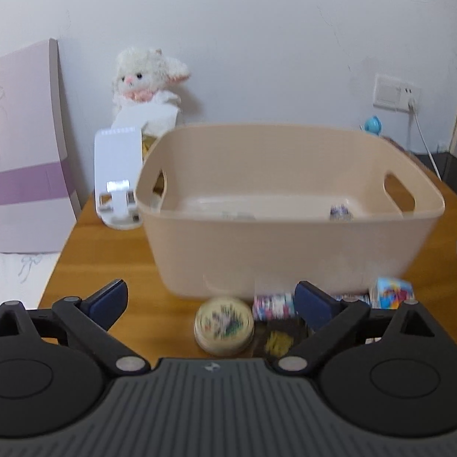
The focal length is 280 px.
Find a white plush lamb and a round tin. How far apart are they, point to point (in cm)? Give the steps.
White plush lamb: pixel (144, 86), depth ≈ 47.9 cm
Round tin: pixel (223, 325), depth ≈ 23.3 cm
Difference in the image plane ≈ 37.4 cm
Depth difference = 47.9 - 23.3 = 24.6 cm
Distance = sqrt(difference in the image plane^2 + depth difference^2) = sqrt(37.4^2 + 24.6^2) = 44.8 cm
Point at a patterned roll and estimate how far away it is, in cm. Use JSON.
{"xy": [272, 305], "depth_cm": 24.5}
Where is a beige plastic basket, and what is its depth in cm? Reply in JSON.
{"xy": [289, 242], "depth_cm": 20.4}
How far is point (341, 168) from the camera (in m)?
0.378
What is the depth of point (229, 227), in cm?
19.9
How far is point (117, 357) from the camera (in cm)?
6.2
